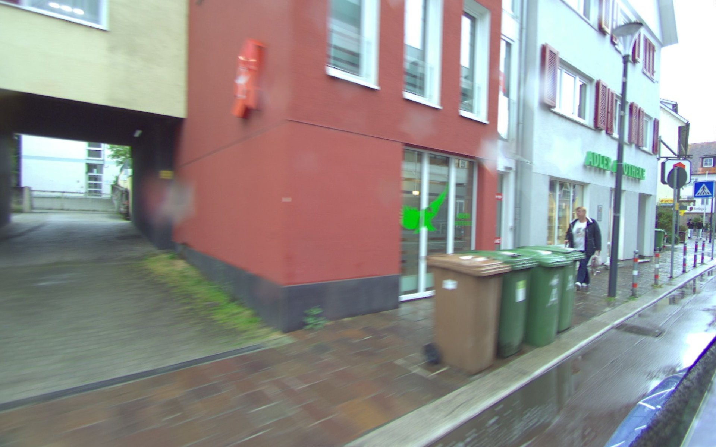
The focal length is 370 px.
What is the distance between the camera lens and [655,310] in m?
26.7

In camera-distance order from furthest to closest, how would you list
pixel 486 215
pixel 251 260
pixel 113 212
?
pixel 113 212 > pixel 486 215 > pixel 251 260

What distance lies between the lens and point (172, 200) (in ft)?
34.1

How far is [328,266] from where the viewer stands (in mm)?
4854

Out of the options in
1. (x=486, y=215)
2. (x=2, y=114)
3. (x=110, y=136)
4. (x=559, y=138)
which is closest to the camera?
(x=486, y=215)

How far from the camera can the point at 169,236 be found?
34.2 ft

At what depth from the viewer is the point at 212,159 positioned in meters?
7.15

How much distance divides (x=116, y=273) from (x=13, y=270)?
2.19 metres

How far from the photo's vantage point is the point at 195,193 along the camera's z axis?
27.0 feet

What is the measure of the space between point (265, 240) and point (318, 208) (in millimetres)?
878

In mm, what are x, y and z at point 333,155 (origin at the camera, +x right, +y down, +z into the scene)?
(-264, -807, 4865)

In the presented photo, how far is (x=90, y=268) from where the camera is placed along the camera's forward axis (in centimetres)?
769

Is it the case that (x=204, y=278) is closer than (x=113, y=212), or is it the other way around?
(x=204, y=278)

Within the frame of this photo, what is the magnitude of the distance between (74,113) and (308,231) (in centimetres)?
1058

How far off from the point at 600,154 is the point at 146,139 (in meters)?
13.7

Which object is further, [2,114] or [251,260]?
[2,114]

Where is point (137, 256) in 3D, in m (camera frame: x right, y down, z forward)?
(-5.43, 0.90, 9.33)

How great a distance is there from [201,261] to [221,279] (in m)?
1.59

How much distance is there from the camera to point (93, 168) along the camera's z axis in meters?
38.7

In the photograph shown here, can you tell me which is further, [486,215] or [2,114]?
[2,114]

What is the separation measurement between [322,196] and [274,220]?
679 millimetres

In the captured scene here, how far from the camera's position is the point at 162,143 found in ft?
33.7

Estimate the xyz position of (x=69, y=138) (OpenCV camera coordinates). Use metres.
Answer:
(-11.72, -3.22, 15.30)
